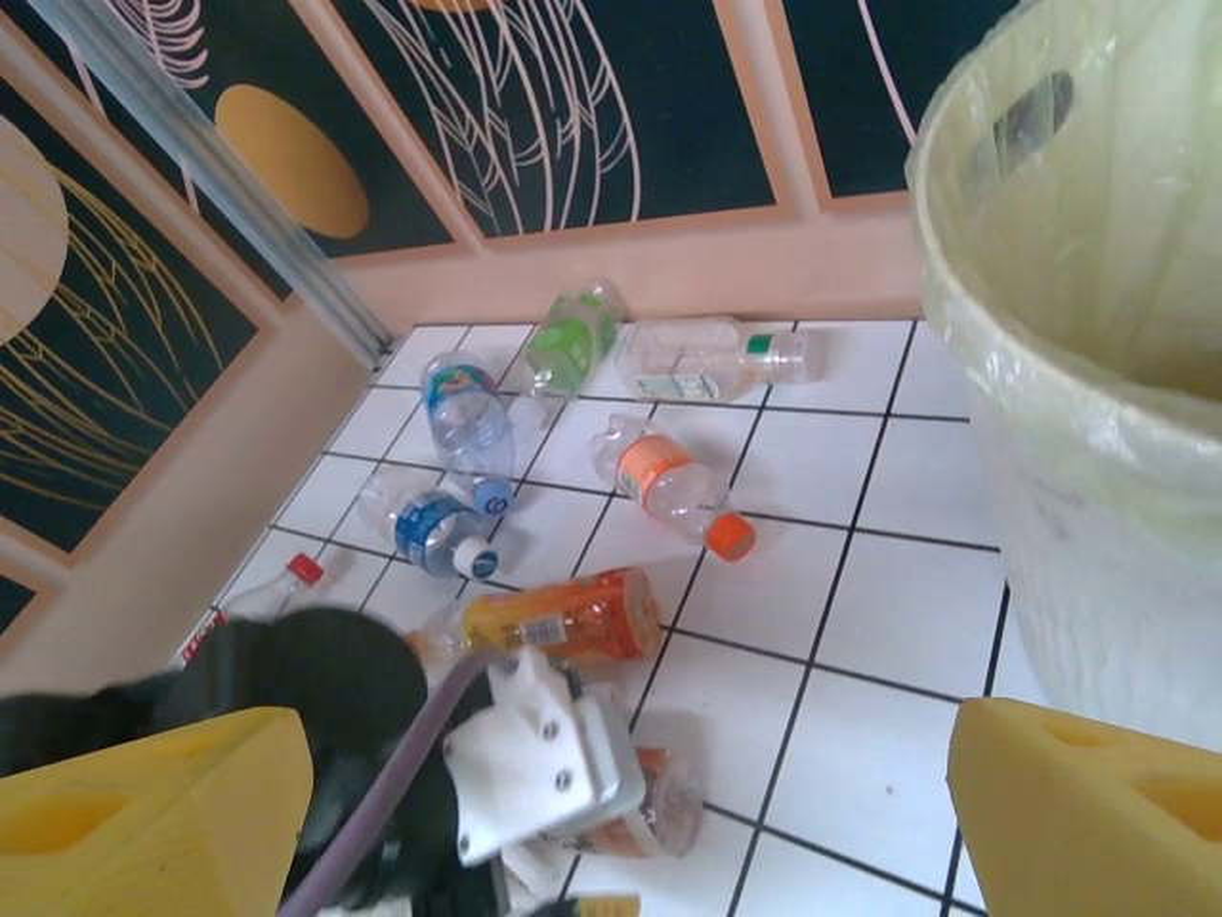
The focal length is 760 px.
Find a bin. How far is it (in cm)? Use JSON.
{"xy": [1066, 157], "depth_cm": 29.2}
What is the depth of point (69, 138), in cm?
70.3
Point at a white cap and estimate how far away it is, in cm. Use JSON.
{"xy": [478, 562], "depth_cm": 59.0}
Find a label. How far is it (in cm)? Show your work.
Location: (652, 457)
Opposite edges: (622, 489), (673, 442)
Span in the image = √((673 - 622)² + (489 - 442)²) = 69 px
Actual span ≈ 5.1 cm
Depth = focal length × actual span / span in the image = 760 × 5.1 / 69 = 56.2 cm
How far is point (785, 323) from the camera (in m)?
0.663
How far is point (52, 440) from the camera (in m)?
0.713
